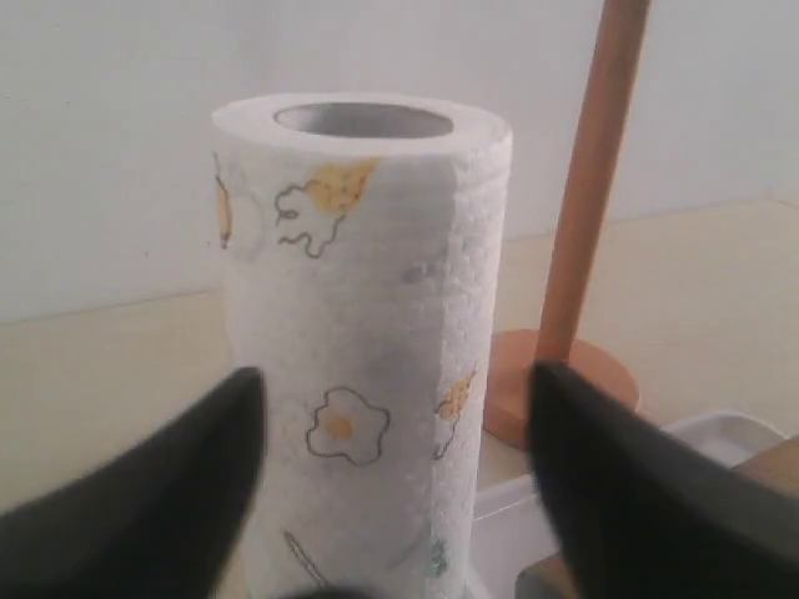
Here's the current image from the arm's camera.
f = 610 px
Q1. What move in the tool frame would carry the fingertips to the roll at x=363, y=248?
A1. 9 mm to the left, 27 mm up and 34 mm forward

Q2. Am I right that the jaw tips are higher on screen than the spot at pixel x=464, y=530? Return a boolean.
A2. True

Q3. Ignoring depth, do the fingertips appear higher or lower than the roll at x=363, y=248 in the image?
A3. Lower

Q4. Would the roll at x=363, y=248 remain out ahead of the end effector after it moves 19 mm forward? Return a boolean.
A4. True

